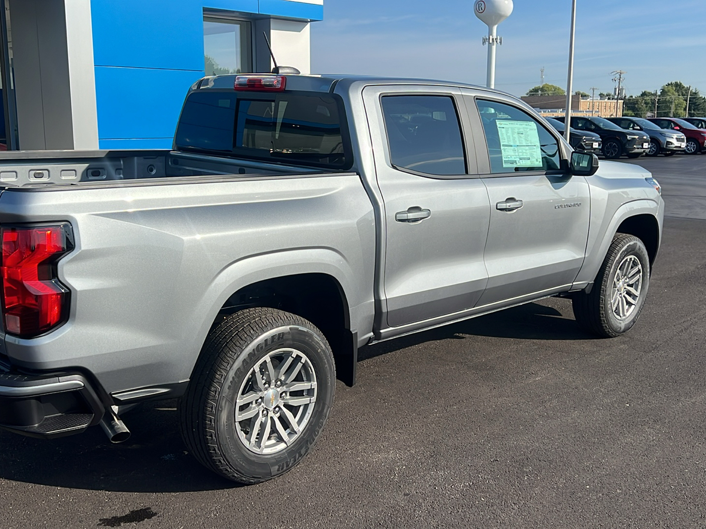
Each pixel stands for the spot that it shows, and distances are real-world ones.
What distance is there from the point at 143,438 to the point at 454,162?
2.35 m

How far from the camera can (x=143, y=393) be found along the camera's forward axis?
306cm

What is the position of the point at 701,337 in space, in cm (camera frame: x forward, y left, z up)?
(590, -274, -57)

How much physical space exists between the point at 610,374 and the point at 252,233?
296 cm

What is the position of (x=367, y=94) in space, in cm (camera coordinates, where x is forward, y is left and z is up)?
(401, -8, 92)

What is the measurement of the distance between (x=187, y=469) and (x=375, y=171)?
1.77m

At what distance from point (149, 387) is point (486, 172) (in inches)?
98.3

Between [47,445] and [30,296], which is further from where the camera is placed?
[47,445]

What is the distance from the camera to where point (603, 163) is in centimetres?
568

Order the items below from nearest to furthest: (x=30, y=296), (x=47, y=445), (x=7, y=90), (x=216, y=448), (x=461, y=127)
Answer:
(x=30, y=296)
(x=216, y=448)
(x=47, y=445)
(x=461, y=127)
(x=7, y=90)

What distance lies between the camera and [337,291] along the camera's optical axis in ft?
12.3

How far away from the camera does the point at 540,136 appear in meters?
5.10

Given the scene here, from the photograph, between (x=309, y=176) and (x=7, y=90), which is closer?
(x=309, y=176)

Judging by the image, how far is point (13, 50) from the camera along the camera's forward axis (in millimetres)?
11495

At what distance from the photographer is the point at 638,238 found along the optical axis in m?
5.89

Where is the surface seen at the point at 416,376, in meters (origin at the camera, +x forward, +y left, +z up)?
(4.93, -0.42, -0.74)

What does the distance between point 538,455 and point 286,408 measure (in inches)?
51.9

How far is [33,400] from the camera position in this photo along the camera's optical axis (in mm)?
2742

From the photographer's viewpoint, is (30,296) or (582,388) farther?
(582,388)

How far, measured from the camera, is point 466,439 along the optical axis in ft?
13.1

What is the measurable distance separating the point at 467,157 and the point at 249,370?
6.56 feet

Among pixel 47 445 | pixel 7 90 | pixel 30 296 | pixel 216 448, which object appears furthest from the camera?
pixel 7 90

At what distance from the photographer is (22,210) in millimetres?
2613
